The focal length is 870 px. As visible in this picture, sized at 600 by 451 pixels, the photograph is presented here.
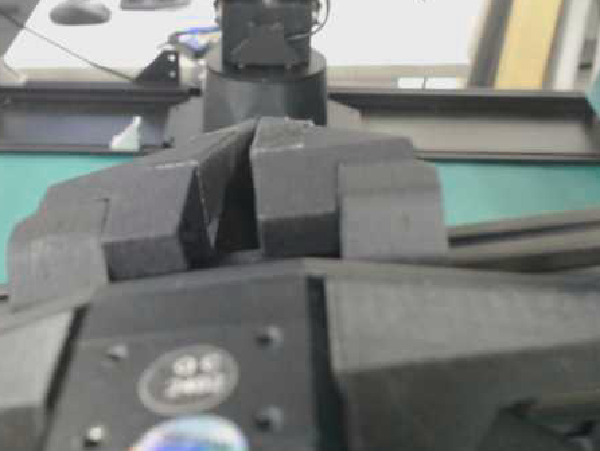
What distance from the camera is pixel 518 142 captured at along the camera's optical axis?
769mm

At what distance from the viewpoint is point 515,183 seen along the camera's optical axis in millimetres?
703

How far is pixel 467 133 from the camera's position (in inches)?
30.42

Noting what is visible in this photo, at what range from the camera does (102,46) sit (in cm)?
101.2

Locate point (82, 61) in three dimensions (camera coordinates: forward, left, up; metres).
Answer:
(0.965, 0.243, 0.184)

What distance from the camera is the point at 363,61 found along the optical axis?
3.546 feet

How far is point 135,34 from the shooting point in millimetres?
1050

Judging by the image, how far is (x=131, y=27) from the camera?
1.071m

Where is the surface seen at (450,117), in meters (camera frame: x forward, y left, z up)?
(0.798, -0.136, 0.098)

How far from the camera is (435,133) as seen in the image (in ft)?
2.512

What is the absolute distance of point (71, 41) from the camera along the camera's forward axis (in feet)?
3.310
